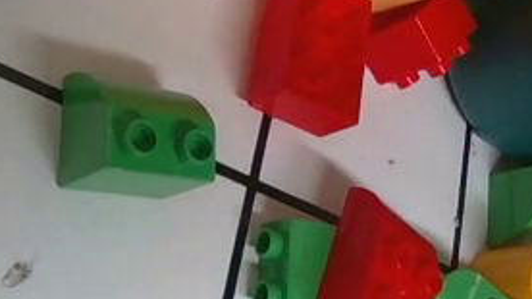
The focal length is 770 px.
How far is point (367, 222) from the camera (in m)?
0.236
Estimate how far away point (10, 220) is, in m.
0.193
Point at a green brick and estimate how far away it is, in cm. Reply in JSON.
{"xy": [132, 141], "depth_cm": 18.7}
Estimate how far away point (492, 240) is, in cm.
31.7
